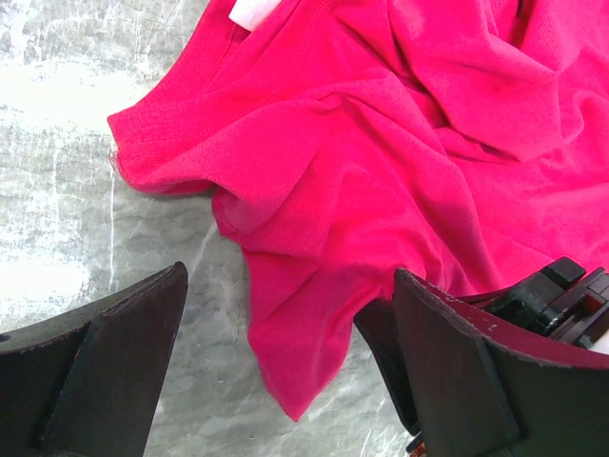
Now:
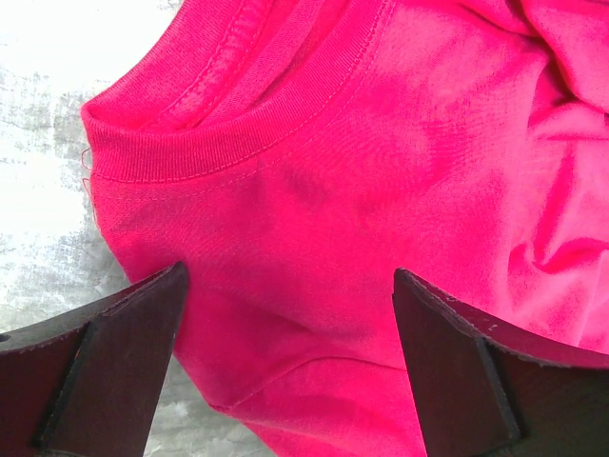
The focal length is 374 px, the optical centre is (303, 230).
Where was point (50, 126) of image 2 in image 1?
[53, 169]
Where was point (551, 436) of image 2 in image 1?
on the gripper
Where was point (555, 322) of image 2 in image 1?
hidden
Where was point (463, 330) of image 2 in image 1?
on the gripper
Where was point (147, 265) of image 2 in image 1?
moved
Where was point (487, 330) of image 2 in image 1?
on the gripper
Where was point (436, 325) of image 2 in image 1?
on the gripper
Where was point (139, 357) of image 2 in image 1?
on the gripper
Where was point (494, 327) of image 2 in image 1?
on the gripper
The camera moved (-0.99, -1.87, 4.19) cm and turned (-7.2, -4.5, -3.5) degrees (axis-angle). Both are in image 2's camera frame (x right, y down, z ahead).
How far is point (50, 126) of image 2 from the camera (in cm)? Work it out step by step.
In image 1: (53, 169)
Lens distortion: small
With the camera's turn undone = (53, 169) rotated by (7.2, 4.5, 3.5) degrees = (92, 109)
Parallax in x = 92 - 50 = 42 px
Pixels from centre = 92 - 303 = -211 px
Depth = (focal length * move right - pixels from centre * move ahead) / parallax = (374 * (-0.99) - (-211) * 4.19) / 42 = (-370.26 - (-884.09)) / 42 = 513.83 / 42 = 12.2 cm
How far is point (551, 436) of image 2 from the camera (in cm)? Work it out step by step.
In image 1: it moves with the camera, so can't triangulate
Depth: about 5.8 cm
